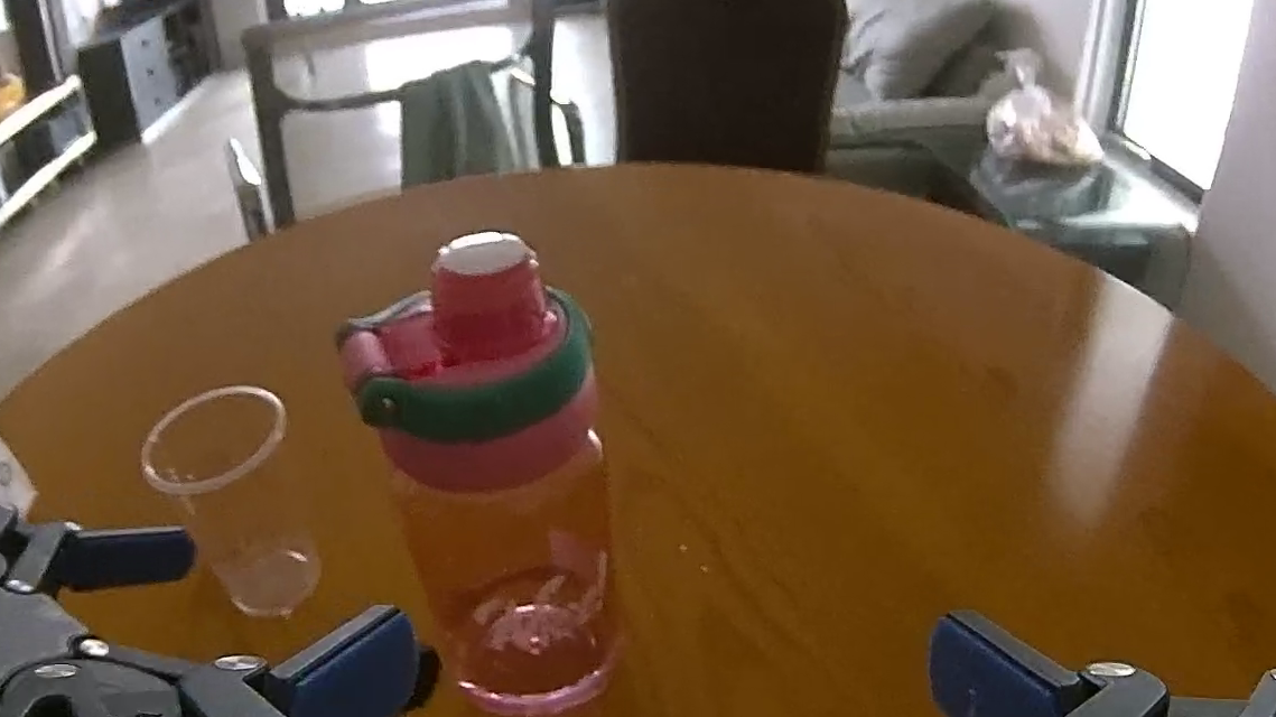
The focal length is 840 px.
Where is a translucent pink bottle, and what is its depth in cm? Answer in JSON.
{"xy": [472, 374], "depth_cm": 21.8}
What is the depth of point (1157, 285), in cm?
148.0
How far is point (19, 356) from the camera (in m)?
1.924
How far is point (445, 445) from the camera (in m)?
0.220
